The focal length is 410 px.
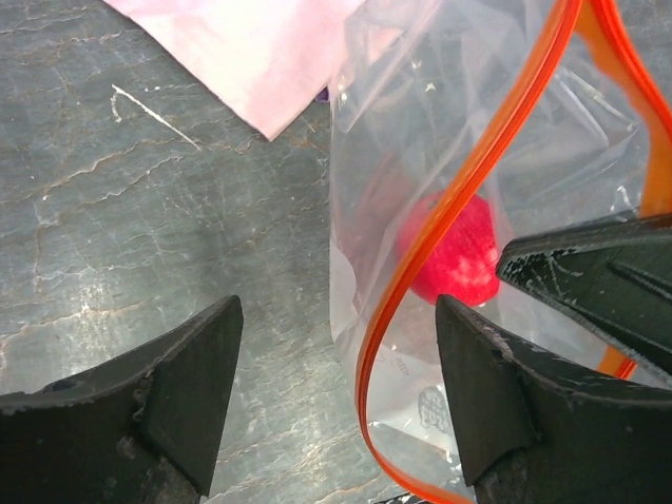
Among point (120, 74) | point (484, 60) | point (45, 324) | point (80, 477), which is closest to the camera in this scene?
point (80, 477)

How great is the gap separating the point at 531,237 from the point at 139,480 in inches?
5.35

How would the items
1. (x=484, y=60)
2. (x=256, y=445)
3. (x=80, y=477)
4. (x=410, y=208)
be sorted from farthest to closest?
(x=484, y=60), (x=410, y=208), (x=256, y=445), (x=80, y=477)

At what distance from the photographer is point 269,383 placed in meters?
0.306

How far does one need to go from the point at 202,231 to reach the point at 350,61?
0.578 ft

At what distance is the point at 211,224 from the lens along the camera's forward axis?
0.297 m

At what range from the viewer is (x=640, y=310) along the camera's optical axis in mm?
128

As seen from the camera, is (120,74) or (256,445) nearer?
(120,74)

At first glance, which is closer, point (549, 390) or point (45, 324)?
point (549, 390)

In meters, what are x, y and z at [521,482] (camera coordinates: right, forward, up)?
(0.036, 0.079, -0.045)

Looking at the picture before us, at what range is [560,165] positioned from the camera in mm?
411

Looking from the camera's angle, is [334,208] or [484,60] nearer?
[334,208]

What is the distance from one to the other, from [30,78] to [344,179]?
0.720 ft

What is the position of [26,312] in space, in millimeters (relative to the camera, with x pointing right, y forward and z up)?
(-192, 256, -38)

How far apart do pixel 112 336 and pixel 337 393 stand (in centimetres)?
16.7

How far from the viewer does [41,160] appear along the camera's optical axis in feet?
0.860

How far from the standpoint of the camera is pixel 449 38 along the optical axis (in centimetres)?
36.6

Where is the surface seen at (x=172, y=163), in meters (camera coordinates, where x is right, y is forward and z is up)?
(-0.115, 0.289, 0.062)

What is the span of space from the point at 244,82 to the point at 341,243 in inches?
5.52

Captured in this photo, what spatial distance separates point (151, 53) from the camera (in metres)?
0.287

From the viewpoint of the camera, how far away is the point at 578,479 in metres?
0.063

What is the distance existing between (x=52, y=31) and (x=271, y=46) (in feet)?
0.465

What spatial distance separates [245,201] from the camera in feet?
1.003
